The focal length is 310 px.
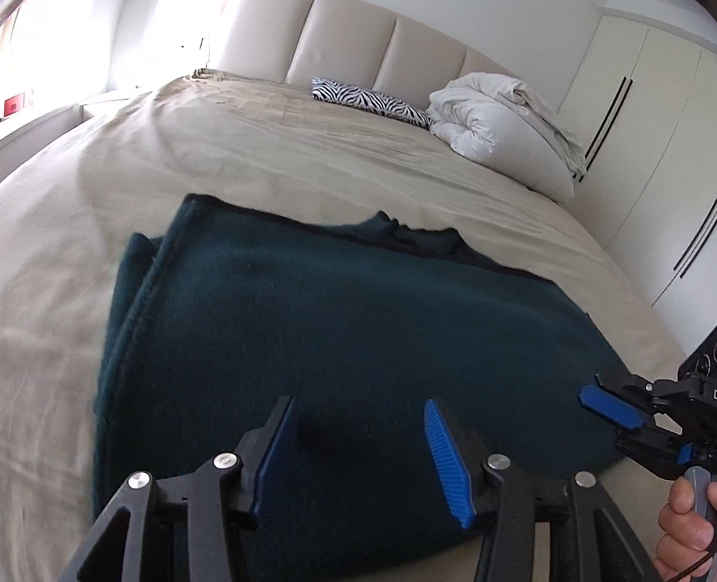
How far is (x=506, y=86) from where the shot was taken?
92.3 centimetres

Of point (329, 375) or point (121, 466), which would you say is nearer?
point (121, 466)

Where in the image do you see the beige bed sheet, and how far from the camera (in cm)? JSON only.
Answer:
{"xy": [259, 144], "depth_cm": 45.0}

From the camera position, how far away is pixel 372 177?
0.47 metres

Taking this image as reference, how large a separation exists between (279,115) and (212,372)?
0.82 metres

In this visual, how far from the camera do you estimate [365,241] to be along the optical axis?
0.950 feet

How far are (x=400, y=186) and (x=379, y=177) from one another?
0.124 ft

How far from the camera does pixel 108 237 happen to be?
0.622 feet

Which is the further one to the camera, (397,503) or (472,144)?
(472,144)

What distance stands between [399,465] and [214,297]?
0.14 m

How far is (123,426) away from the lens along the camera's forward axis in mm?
94

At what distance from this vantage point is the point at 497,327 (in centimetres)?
25.9

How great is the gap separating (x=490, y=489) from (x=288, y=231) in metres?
0.24

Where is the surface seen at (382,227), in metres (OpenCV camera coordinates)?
(0.025, -0.067, 0.319)

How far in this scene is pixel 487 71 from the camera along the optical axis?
4.632ft

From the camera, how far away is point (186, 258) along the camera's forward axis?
0.19 meters

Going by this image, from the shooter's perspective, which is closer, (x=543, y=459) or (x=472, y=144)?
(x=543, y=459)

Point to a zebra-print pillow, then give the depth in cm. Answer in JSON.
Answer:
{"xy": [370, 101], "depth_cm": 125.5}

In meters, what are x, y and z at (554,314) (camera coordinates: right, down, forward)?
(0.246, 0.024, 0.332)

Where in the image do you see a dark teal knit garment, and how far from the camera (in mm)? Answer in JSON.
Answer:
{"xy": [339, 335], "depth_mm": 184}
